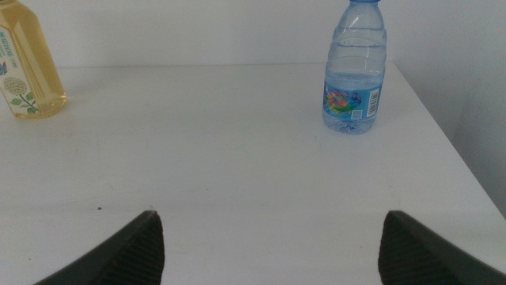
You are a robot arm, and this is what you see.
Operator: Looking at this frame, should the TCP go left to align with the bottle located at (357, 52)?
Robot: No
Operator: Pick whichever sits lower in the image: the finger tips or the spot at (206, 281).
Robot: The spot at (206, 281)
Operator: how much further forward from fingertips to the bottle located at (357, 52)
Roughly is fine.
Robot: About 29 centimetres
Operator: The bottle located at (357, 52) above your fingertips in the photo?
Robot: Yes
